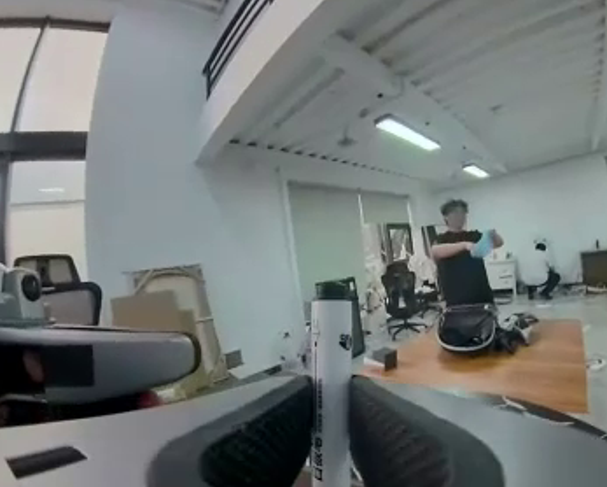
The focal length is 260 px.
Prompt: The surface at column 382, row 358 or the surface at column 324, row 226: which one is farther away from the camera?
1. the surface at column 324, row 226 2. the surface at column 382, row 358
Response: 1

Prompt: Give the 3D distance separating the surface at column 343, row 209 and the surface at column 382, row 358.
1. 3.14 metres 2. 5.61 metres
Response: 1

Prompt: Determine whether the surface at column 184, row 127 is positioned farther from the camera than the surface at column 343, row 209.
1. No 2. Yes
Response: 1

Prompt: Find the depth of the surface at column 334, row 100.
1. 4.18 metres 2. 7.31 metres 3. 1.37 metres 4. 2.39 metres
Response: 4

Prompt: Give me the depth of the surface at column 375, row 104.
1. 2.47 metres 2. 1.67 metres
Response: 1

